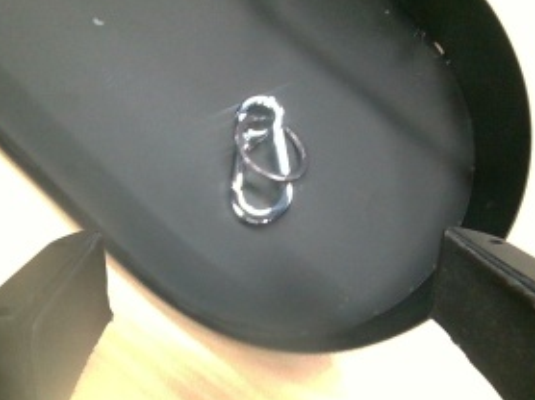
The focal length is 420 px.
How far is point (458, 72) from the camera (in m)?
0.169
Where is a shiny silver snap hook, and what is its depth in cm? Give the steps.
Pixel: (258, 131)
Edges: (267, 222), (272, 97)
Size in the image = √((272 - 267)² + (222 - 97)²) = 125 px
Physical size ≈ 5.0 cm
Distance = focal length · physical size / size in the image = 420 · 5.0 / 125 = 16.8 cm
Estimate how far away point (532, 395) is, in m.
0.069
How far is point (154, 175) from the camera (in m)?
0.159
